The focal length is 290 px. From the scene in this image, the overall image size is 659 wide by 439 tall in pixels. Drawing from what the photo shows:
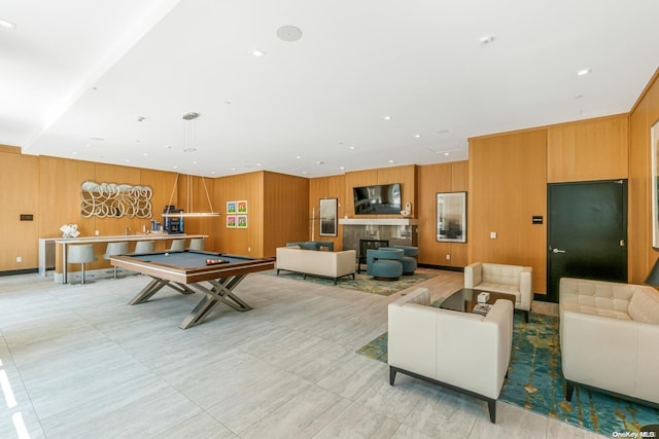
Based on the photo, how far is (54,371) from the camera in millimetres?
2941

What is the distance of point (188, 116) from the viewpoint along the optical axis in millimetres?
4988

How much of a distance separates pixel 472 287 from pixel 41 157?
11065 millimetres

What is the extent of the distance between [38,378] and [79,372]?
0.32 m

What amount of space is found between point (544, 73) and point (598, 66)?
53 centimetres

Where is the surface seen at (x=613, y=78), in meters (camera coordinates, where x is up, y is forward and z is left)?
(1.75, 3.65, -3.52)

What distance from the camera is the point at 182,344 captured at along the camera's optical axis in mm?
3566

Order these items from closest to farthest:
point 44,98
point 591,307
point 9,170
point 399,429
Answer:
point 399,429 < point 591,307 < point 44,98 < point 9,170

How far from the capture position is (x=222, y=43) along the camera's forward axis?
9.55ft

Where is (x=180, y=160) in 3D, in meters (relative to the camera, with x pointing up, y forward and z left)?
(1.75, 8.75, 4.43)

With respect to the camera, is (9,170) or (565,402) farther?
(9,170)

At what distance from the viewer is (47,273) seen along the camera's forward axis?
766 cm

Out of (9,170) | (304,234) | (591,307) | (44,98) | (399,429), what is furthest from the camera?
(304,234)

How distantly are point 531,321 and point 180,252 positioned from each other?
6.54 meters

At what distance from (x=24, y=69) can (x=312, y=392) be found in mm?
5197

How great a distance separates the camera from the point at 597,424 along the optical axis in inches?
85.4

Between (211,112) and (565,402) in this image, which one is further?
(211,112)

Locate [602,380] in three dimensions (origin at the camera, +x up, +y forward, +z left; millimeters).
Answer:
(-1263, 2299, -2136)

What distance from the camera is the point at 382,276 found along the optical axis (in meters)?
7.14

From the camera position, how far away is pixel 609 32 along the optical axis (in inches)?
108

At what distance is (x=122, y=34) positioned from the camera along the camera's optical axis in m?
3.08

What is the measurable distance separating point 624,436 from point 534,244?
4.00 m

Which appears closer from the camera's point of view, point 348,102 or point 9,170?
point 348,102
